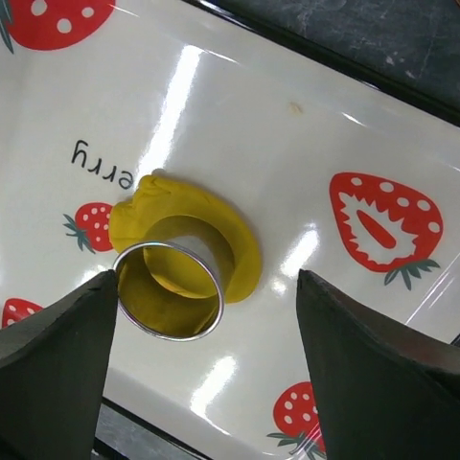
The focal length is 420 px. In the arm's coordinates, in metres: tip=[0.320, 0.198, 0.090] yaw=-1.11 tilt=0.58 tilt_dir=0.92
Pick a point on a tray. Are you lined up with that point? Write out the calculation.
Tray: pixel (166, 86)
Going straight down, the gripper lands at: (252, 210)
Gap right in the picture ≈ -0.047 m
Gap up in the picture ≈ 0.063 m
Picture right, in the arm's axes = (cos(yaw), sin(yaw)) = (cos(-1.11), sin(-1.11)) = (0.445, -0.896)
Picture up, in the arm's axes = (-sin(yaw), cos(yaw)) = (0.896, 0.445)
Move = gap right × picture right + gap up × picture up = -0.047 × (0.445, -0.896) + 0.063 × (0.896, 0.445) = (0.036, 0.070) m
New position = tip + move = (0.320, 0.198) + (0.036, 0.070) = (0.356, 0.268) m
Length of the move = √(0.036² + 0.070²) = 0.079 m
Lined up (within 0.02 m)? 0.079 ≥ 0.02, so no
